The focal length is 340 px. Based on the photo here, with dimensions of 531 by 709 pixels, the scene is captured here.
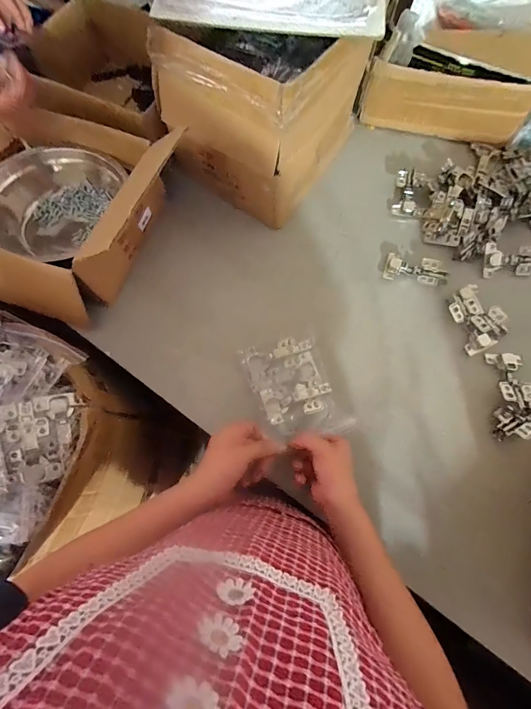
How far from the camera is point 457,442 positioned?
51.4cm

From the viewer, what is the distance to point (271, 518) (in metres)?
0.396

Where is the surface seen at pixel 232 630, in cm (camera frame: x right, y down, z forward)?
(-2.1, 17.6, 21.6)

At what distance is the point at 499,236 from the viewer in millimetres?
625

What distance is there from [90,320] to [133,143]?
1.344 ft

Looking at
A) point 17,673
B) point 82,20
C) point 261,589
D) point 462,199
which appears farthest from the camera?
point 82,20

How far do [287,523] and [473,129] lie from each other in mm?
804

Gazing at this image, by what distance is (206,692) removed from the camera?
0.178 meters

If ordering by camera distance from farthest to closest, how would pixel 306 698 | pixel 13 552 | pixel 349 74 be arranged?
pixel 349 74, pixel 13 552, pixel 306 698

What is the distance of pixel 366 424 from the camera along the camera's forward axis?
1.723 feet

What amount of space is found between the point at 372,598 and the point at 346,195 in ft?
2.089

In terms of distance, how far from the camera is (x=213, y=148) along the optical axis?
22.23 inches

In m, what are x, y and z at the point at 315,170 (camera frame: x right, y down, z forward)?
(0.093, -0.345, 0.638)

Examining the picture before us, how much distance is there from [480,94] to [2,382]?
0.925 meters

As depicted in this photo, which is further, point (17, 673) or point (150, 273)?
point (150, 273)

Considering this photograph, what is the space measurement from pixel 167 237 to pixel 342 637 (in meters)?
0.632

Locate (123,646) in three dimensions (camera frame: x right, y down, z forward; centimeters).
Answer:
(-7.8, 16.1, 18.7)

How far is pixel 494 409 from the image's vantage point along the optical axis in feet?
1.741

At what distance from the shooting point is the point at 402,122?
0.708 meters

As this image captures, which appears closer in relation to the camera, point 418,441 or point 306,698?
point 306,698

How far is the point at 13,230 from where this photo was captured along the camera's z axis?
0.601m

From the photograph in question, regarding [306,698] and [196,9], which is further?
[196,9]

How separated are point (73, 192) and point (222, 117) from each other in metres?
0.327
